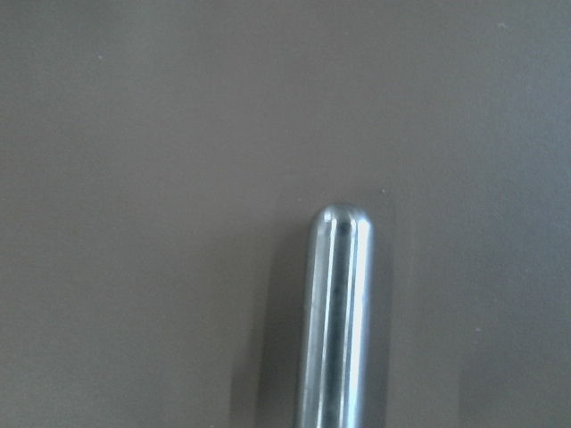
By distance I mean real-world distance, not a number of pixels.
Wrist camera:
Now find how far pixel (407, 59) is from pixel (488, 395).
0.126 meters
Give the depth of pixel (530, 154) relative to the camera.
0.153 meters
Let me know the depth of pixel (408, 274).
0.150 meters
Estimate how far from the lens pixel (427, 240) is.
0.151 meters
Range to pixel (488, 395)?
0.148 meters
